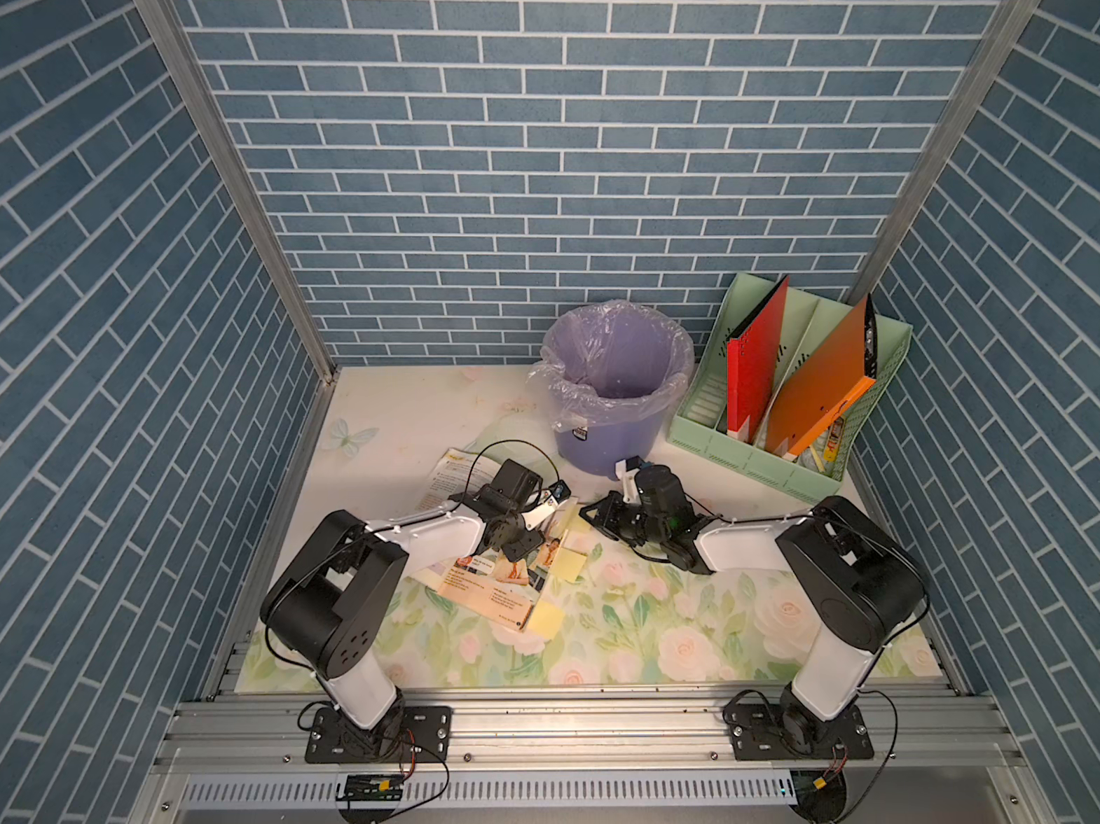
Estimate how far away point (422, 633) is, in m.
0.85
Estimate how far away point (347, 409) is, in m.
1.16
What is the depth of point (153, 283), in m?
0.73
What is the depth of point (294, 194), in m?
0.94
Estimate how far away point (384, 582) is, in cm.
46.9
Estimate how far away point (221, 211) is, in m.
0.89
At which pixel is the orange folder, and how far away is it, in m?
(842, 363), 0.798 m
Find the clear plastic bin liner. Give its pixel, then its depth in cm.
(603, 360), 102.3 cm
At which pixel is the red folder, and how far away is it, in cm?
(754, 350), 90.4 cm
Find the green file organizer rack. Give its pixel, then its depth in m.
(781, 386), 1.149 m
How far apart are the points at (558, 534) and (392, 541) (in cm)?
47.5
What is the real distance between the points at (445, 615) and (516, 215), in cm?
72.6
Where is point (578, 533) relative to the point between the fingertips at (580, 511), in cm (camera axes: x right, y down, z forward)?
-0.4, 4.0, -0.3
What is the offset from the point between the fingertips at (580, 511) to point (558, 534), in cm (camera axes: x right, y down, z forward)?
-3.9, 4.4, 0.9
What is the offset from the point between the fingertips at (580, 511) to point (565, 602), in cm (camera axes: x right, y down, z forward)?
-2.8, 14.5, -5.5
